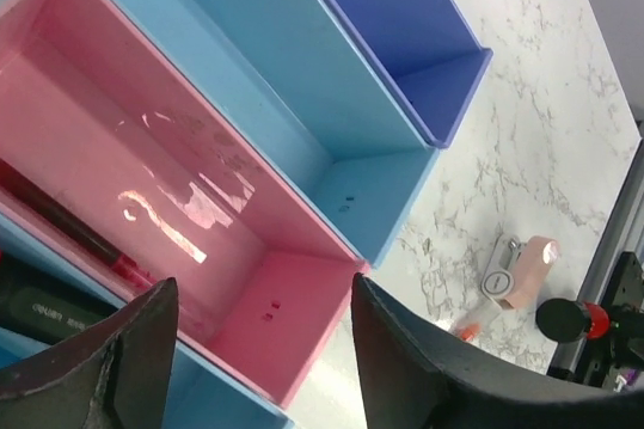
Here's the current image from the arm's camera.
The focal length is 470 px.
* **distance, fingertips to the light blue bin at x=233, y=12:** 154 mm
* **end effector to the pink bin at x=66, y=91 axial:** 100 mm
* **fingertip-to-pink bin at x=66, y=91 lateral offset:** left 89 mm
